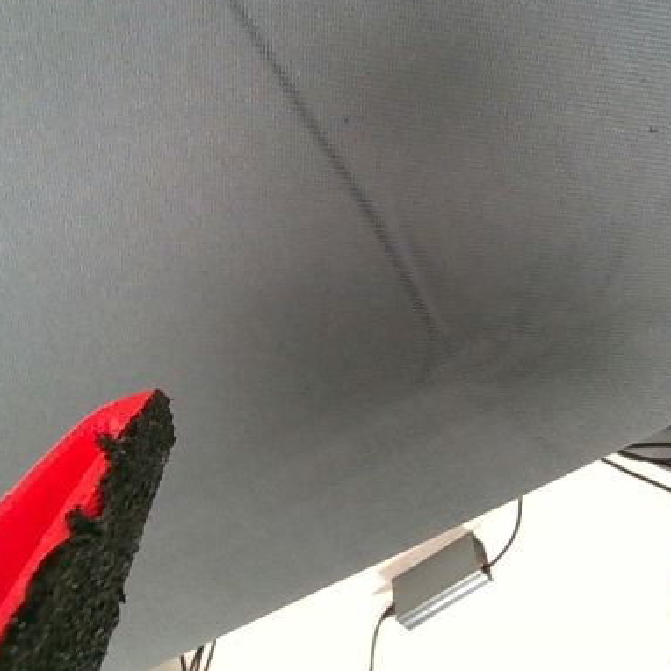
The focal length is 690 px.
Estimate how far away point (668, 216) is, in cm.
17.6
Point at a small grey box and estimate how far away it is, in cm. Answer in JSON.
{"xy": [452, 573], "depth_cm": 134.8}
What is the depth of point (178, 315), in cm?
17.4
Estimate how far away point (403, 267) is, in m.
0.175
